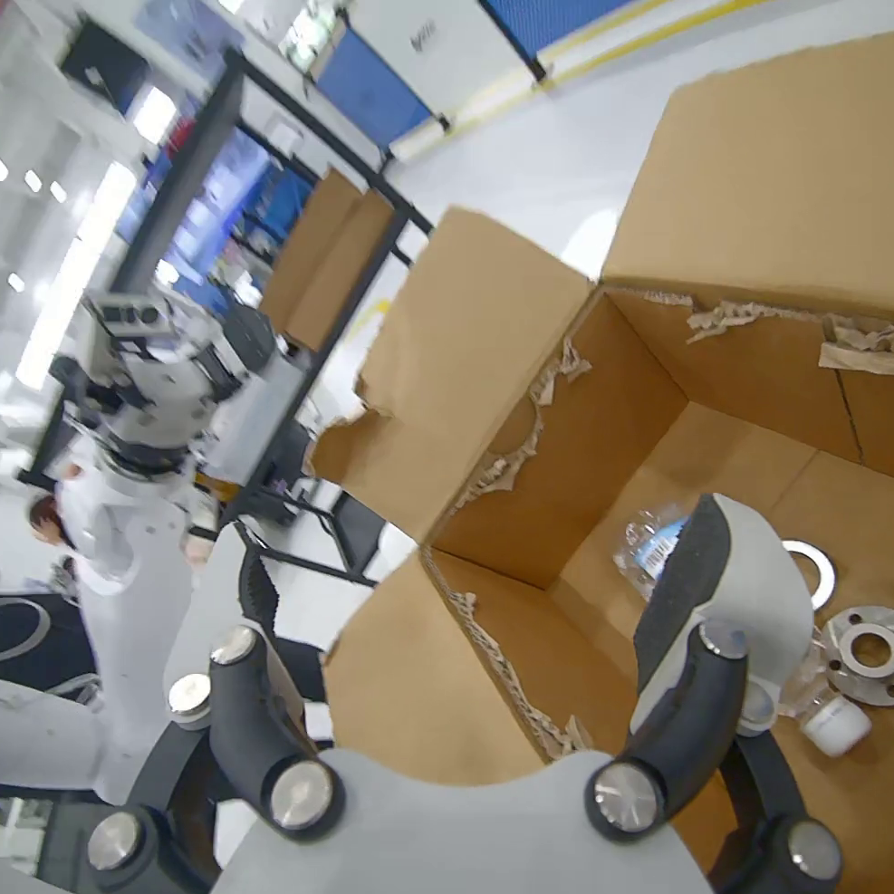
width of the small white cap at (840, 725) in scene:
0.031 m
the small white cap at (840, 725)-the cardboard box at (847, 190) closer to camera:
the cardboard box
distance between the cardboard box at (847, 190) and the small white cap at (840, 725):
0.270 m
